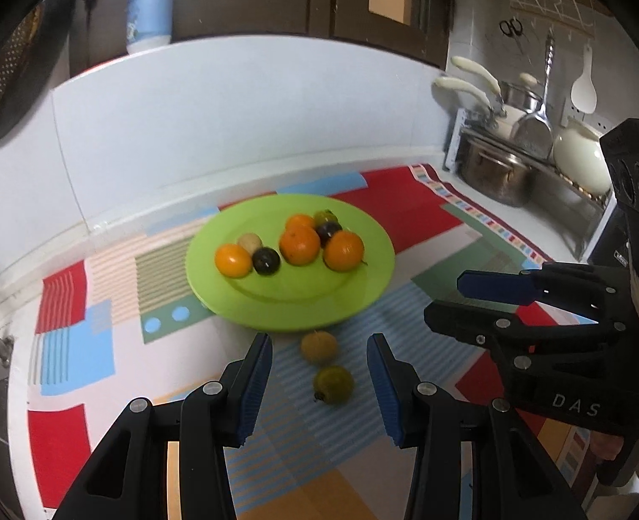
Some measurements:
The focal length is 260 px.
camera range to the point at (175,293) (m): 0.23
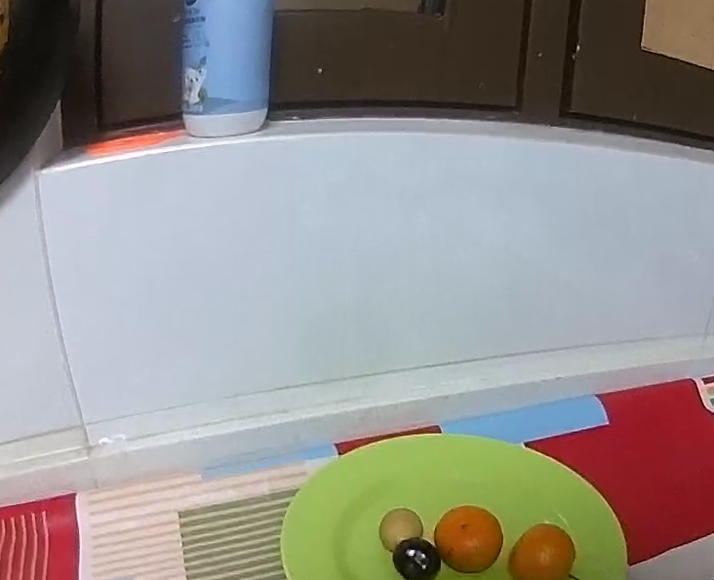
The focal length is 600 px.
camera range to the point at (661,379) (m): 0.53
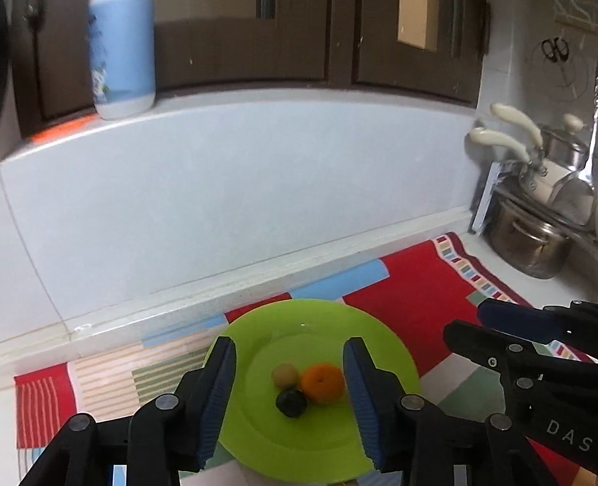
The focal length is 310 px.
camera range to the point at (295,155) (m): 0.32
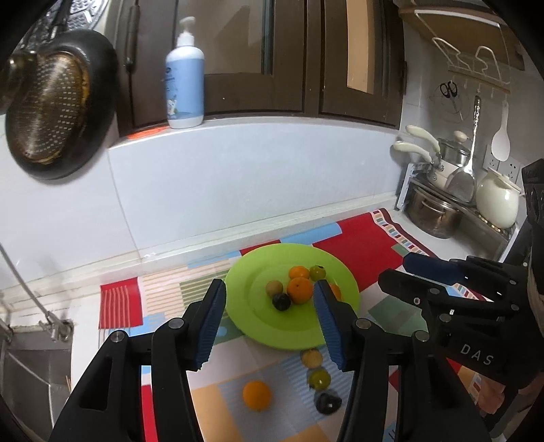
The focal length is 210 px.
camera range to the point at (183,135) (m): 0.26
